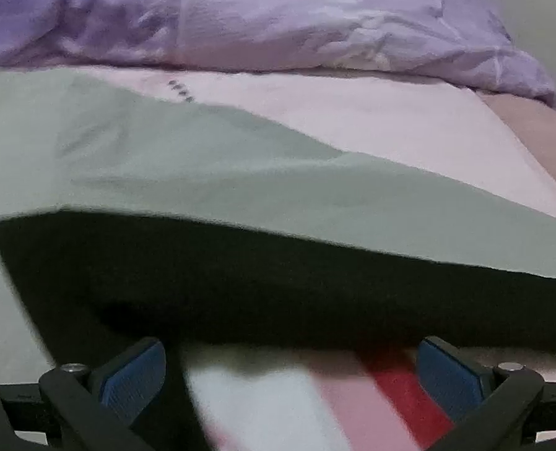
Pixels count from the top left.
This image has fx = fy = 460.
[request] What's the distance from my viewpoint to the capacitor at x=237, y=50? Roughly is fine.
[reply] I'd need a view that shows the capacitor, and this one doesn't.
